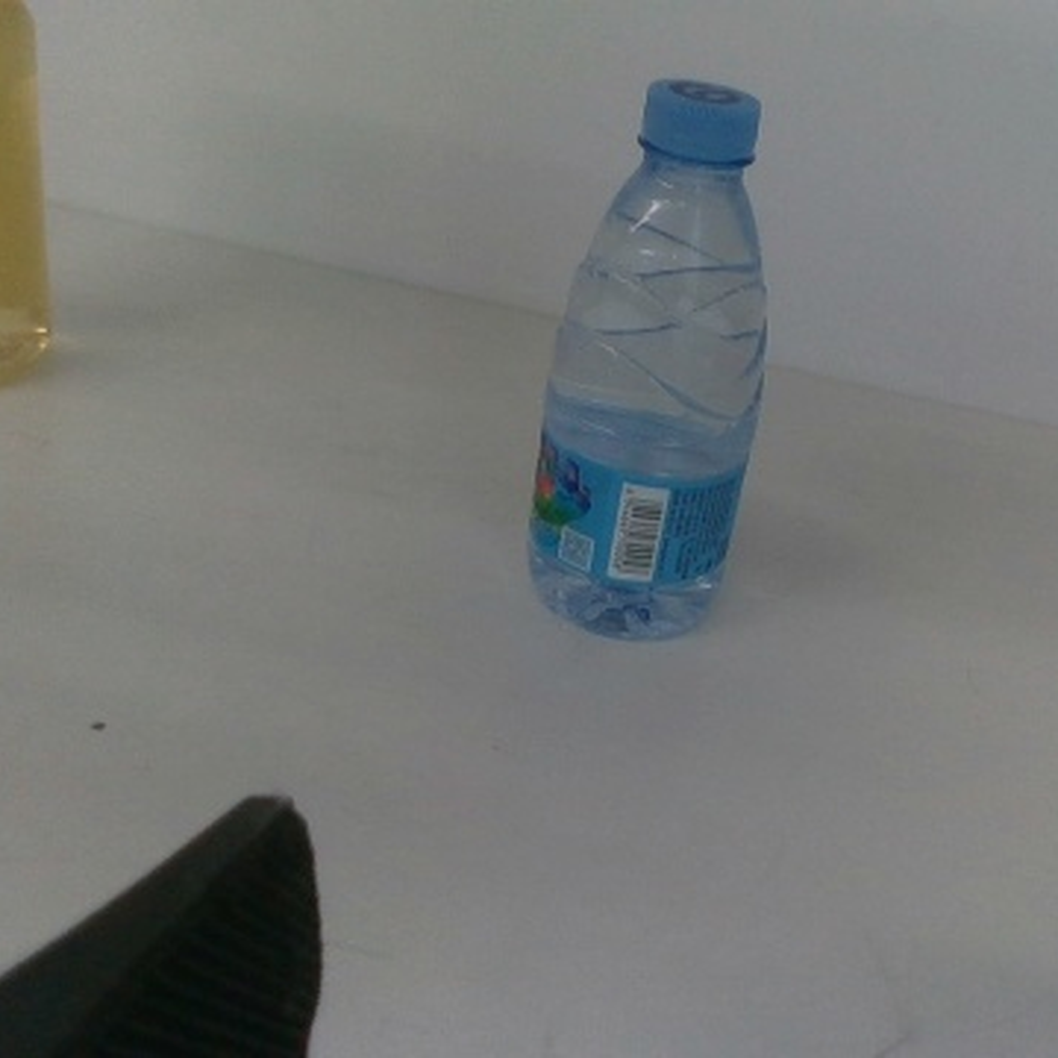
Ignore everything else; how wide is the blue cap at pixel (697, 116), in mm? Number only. 31
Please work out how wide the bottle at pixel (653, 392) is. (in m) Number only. 0.062
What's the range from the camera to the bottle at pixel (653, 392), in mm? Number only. 381
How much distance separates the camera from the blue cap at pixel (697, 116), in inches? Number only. 13.8
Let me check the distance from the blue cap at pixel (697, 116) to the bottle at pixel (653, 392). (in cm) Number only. 7.6
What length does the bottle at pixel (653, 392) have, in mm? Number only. 166
